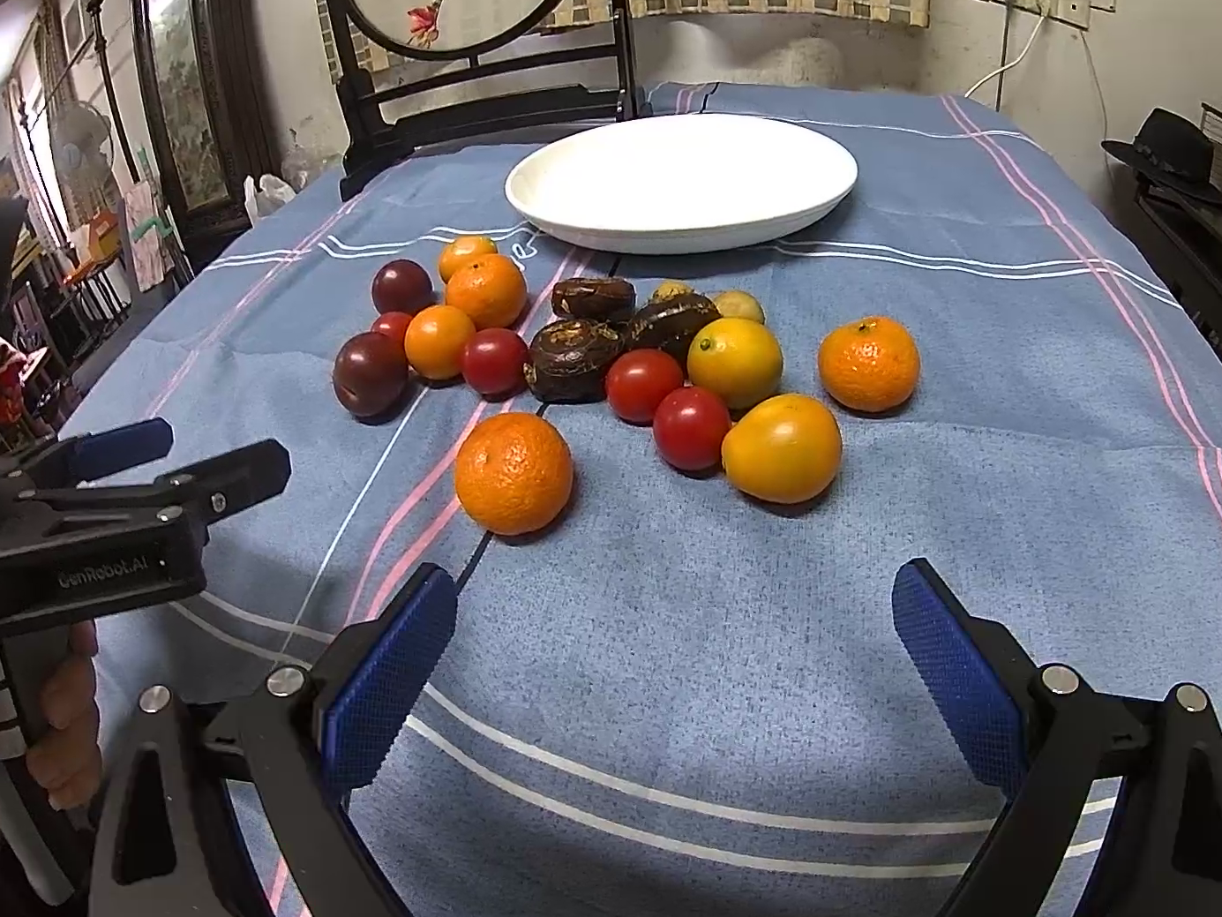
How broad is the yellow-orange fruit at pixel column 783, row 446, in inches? It measures about 1.6 inches.
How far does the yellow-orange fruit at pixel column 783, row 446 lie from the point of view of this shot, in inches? Maybe 6.9 inches.
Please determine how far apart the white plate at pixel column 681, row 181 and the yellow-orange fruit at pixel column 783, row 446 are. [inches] Just about 12.1 inches.
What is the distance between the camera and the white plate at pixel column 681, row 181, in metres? It's 0.408 metres away.
